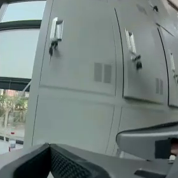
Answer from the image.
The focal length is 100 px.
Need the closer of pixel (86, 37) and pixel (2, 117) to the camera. Pixel (86, 37).
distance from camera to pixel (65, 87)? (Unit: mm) Roughly 296 millimeters.
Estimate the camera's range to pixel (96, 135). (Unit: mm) Roughly 313 millimeters.
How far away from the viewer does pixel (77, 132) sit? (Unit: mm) Roughly 294 millimeters.
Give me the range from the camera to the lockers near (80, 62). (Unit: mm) Roughly 323 millimeters.
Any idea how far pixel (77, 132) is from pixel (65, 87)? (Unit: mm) Roughly 149 millimeters.
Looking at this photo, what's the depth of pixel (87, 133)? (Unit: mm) Roughly 304 millimeters.
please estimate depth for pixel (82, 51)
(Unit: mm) Roughly 331 millimeters.
